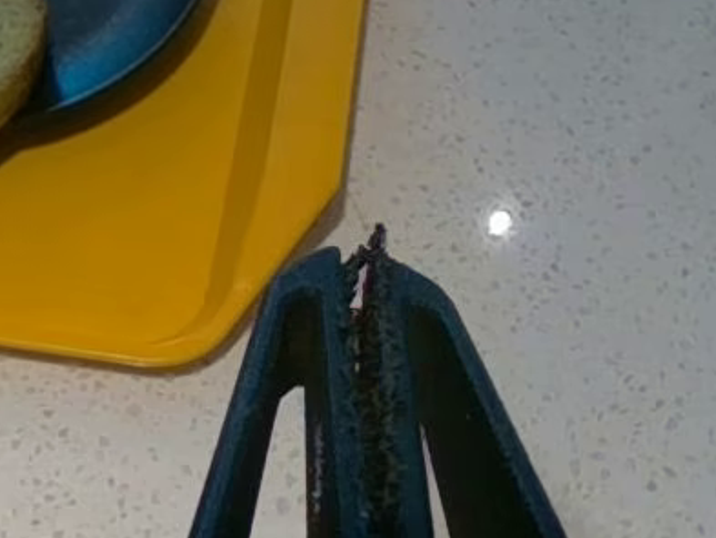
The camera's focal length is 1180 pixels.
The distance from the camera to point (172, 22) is 0.434 metres.
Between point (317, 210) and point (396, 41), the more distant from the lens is point (396, 41).
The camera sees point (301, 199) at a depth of 0.378 metres.
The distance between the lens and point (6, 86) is 0.386 metres.
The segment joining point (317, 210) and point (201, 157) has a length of 0.059 metres.
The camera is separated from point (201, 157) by 0.415 metres.
